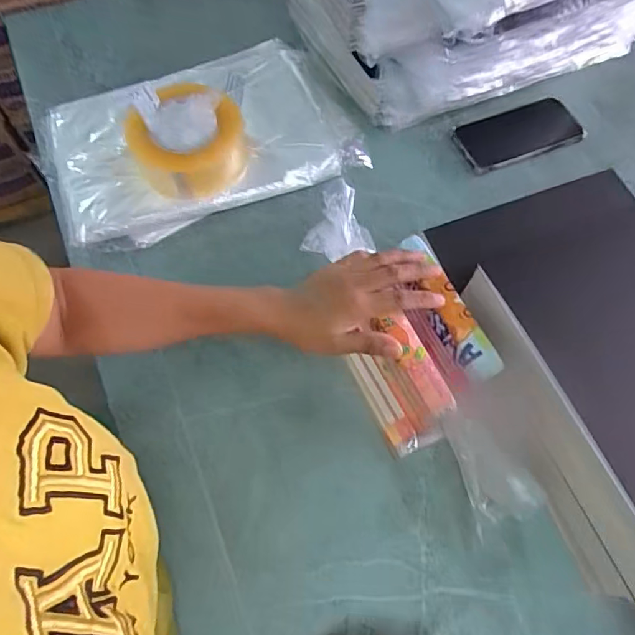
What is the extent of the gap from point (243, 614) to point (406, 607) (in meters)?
0.146

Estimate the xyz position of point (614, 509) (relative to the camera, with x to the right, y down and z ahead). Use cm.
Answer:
(25.9, 16.8, 42.3)

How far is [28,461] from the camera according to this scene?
0.248 metres

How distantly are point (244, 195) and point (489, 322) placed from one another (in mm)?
333

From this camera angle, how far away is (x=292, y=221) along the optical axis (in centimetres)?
61.5

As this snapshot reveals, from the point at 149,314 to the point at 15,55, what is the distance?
0.617 meters

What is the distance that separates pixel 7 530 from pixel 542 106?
2.519ft

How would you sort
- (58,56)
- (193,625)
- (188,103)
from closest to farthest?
(193,625) → (188,103) → (58,56)

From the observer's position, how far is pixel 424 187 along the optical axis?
0.645m

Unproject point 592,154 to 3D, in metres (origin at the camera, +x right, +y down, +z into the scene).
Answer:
(0.378, -0.224, 0.664)

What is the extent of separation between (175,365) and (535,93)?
61.2 centimetres

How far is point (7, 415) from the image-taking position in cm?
25.1

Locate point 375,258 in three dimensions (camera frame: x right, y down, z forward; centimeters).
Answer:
(5.2, -5.3, 43.3)

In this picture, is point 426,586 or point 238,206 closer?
point 426,586

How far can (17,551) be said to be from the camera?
0.224 meters

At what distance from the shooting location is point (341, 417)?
497 millimetres

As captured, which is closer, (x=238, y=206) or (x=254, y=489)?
(x=254, y=489)

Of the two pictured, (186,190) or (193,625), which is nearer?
(193,625)

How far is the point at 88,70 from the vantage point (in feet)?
2.487

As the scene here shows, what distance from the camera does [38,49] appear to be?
30.11 inches

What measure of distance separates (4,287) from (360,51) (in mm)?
478

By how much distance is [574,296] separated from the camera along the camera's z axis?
50.1cm

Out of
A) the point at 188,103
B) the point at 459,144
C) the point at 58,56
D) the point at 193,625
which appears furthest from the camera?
the point at 58,56
